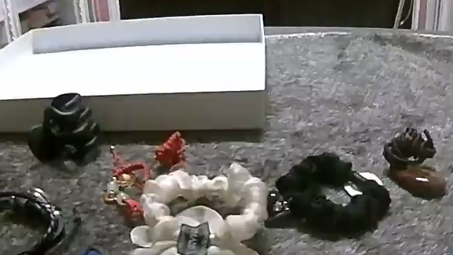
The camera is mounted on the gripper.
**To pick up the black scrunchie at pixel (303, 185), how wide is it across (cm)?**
6.2 cm

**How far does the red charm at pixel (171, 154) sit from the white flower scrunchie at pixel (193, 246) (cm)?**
10.1 cm

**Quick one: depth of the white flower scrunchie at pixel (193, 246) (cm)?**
19.0 cm

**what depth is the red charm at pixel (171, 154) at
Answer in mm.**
278 mm

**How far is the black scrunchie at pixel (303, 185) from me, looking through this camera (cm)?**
24.7 cm

